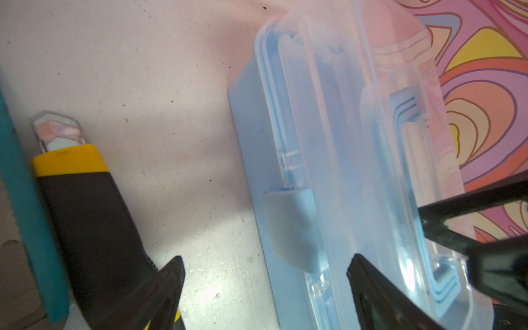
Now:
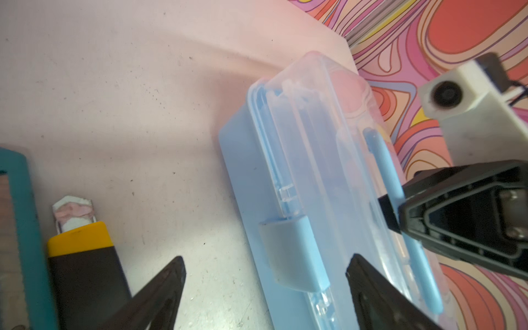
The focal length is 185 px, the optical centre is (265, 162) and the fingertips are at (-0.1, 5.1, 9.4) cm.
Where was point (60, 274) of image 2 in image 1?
[51, 194]
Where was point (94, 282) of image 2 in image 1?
[91, 206]
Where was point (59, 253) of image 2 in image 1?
[47, 173]
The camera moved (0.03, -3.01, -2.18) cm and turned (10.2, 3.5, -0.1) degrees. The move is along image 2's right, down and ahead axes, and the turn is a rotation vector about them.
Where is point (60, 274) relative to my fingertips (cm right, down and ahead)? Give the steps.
Same point in image 1: (51, 194)
Lens distortion: small
With the camera's turn undone = (51, 194) rotated by (-10.2, -3.5, 0.1) degrees = (10, 233)
Parallax in x = 10 − 60 = -50 px
Pixels from centre = 10 − 265 = -255 px
Depth = (focal length × move right − pixels from centre × move ahead) ÷ parallax = (185 × 0.03 − (-255) × (-2.18)) ÷ (-50) = (5.55 − 555.9) ÷ (-50) = -550.35 ÷ (-50) = 11.0 cm
Right of the camera ≈ -12.3 cm
Down from the camera ≈ 6.3 cm
Offset = (right, down, depth) − fingertips = (-12.3, 6.3, 11.0) − (-0.1, 5.1, 9.4) = (-12.2, 1.2, 1.6) cm
Between the fingers? no
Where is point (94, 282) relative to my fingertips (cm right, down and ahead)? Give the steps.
Same point in image 1: (91, 206)
Lens distortion: small
With the camera's turn undone = (91, 206) rotated by (-10.2, -3.5, 0.1) degrees = (56, 247)
Parallax in x = 56 − 94 = -38 px
Pixels from centre = 56 − 265 = -209 px
Depth = (focal length × move right − pixels from centre × move ahead) ÷ parallax = (185 × 0.03 − (-209) × (-2.18)) ÷ (-38) = (5.55 − 455.62) ÷ (-38) = -450.07 ÷ (-38) = 11.8 cm
Right of the camera ≈ -11.0 cm
Down from the camera ≈ 7.2 cm
Offset = (right, down, depth) − fingertips = (-11.0, 7.2, 11.8) − (-0.1, 5.1, 9.4) = (-10.9, 2.1, 2.4) cm
Between the fingers? no
